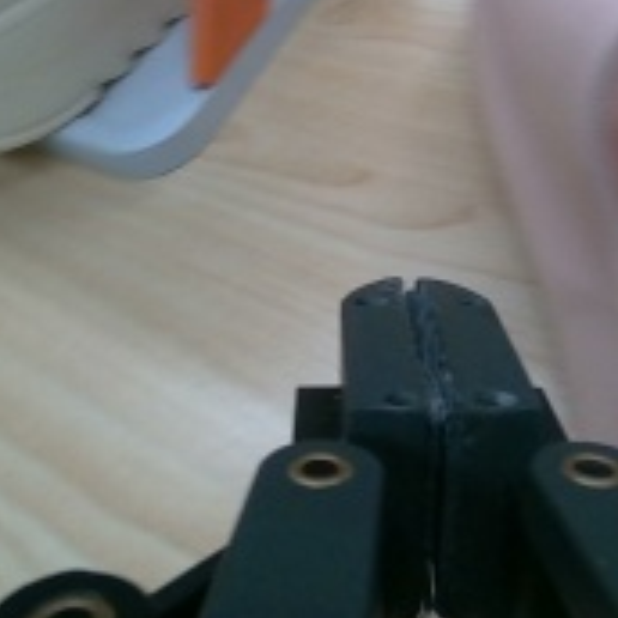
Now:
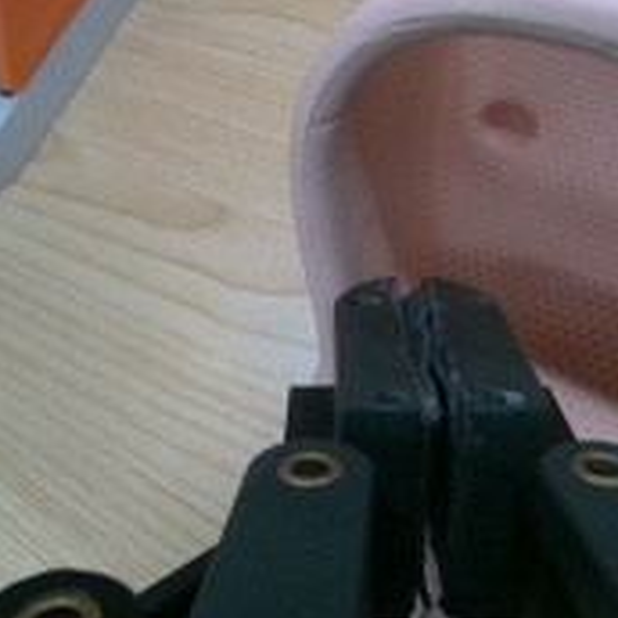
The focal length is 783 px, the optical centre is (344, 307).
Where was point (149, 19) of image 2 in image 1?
[301, 43]
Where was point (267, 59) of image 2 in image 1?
[397, 70]
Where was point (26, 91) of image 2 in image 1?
[217, 87]
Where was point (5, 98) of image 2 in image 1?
[200, 91]
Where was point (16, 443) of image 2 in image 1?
[208, 333]
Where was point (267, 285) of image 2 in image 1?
[403, 222]
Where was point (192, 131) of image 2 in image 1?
[339, 119]
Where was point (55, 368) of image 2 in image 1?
[238, 281]
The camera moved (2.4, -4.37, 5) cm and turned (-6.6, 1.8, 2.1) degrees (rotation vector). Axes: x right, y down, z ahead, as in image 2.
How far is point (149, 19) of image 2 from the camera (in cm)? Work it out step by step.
Same point in image 1: (301, 43)
Lens distortion: small
With the camera's turn undone = (301, 43) rotated by (6.6, -1.8, -2.1) degrees = (262, -60)
Parallax in x = 262 − 149 = 113 px
Pixels from centre = 262 − 344 = -82 px
Depth = (focal length × move right − pixels from centre × move ahead) / parallax = (783 × 2.4 − (-82) × 5) / 113 = (1879.2 − (-410)) / 113 = 2289.2 / 113 = 20.3 cm
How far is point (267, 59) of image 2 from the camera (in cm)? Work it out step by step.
Same point in image 1: (397, 70)
Lens distortion: small
With the camera's turn undone = (397, 70) rotated by (6.6, -1.8, -2.1) degrees = (363, -33)
Parallax in x = 363 − 267 = 96 px
Pixels from centre = 363 − 344 = 19 px
Depth = (focal length × move right − pixels from centre × move ahead) / parallax = (783 × 2.4 − 19 × 5) / 96 = (1879.2 − 95) / 96 = 1784.2 / 96 = 18.6 cm
